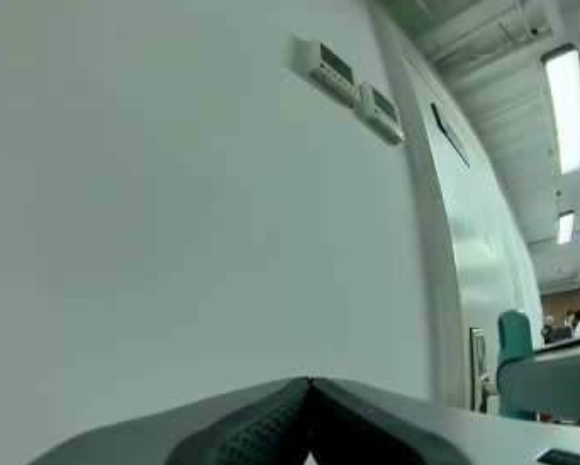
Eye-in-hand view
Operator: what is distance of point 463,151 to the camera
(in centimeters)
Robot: In this image, the depth of point 463,151 is roughly 88.3 cm.
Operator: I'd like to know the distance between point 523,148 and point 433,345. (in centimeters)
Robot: The Euclidean distance from point 523,148 to point 433,345 measures 262.7 cm.
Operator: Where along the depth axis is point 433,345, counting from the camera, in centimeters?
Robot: Measured from the camera, point 433,345 is 30.9 cm away.
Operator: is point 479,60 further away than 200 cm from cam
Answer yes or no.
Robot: No
